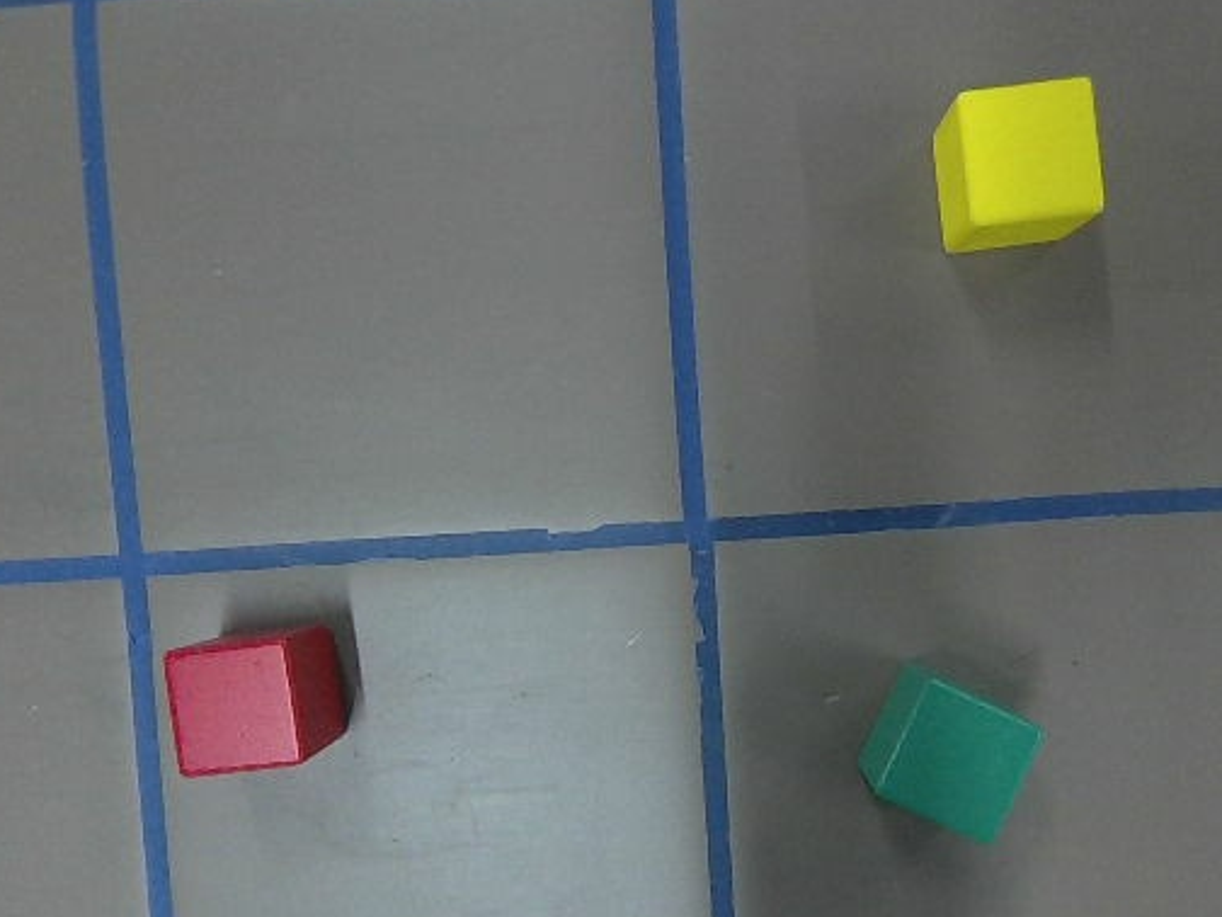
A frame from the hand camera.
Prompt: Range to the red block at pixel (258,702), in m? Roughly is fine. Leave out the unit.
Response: 0.43

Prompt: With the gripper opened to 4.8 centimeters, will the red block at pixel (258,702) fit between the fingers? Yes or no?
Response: no

